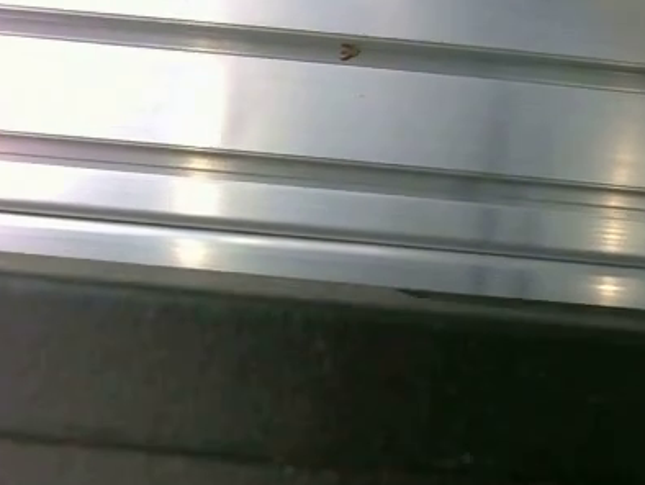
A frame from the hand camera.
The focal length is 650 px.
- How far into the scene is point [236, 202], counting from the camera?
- 23 centimeters.
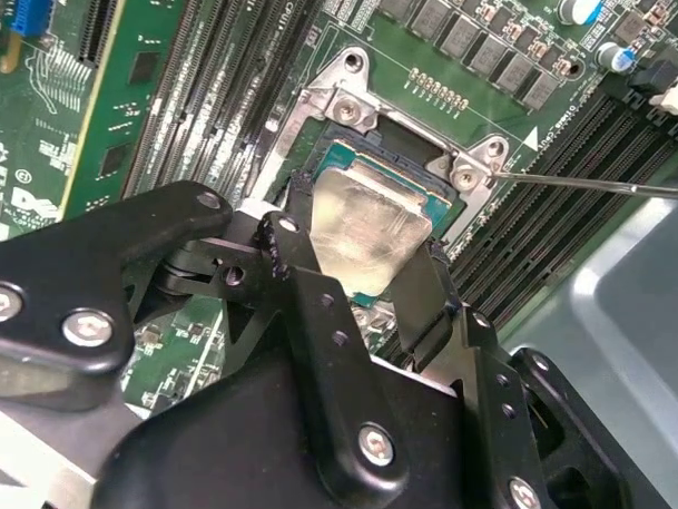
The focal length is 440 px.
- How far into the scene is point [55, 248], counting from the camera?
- 7 centimeters.
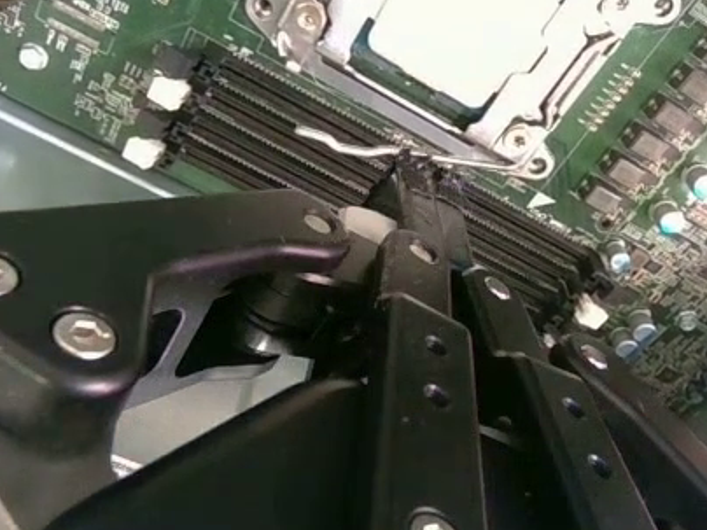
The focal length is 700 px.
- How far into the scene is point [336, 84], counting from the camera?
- 20 centimeters.
